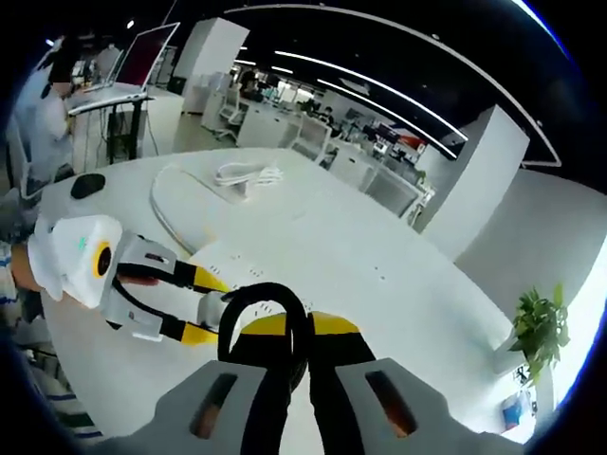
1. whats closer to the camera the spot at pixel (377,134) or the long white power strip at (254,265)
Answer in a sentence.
Between the spot at pixel (377,134) and the long white power strip at (254,265), the one closer to the camera is the long white power strip at (254,265).
